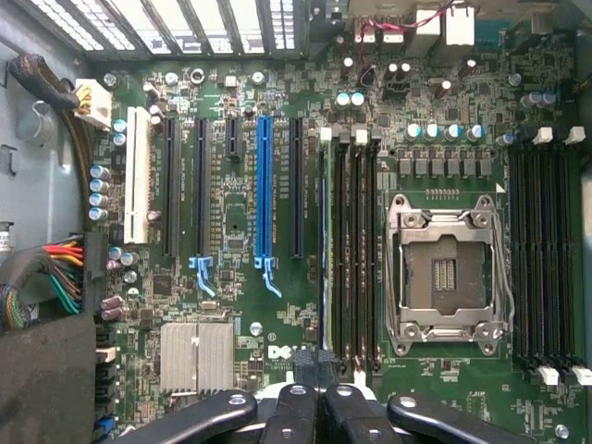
Q: Between the spot at (432, 128) and the spot at (404, 252), what's the distance, in mm?
A: 82
Q: Could you work out the distance between the spot at (428, 292) and the spot at (247, 339), in mm?
A: 121
Q: Is the spot at (455, 268) more than 560 mm from where the picture was taken?
A: No
Q: Find the distance between the spot at (455, 268) and the spot at (553, 135). Answer in mm.
A: 102
Q: How far off is the spot at (404, 252) from whoever took this picture, in mm?
A: 233
Q: Depth estimate for the spot at (231, 181), please. Answer in mm.
A: 241
